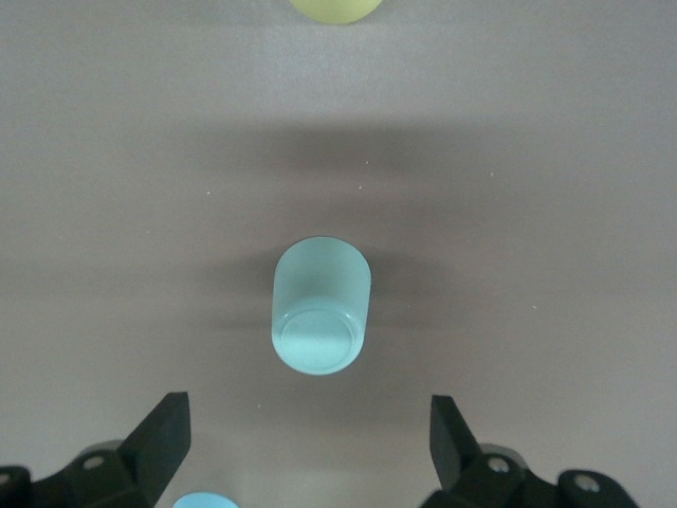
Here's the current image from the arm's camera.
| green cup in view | Yes. |
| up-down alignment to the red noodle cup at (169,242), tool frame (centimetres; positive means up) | Red noodle cup not visible. |
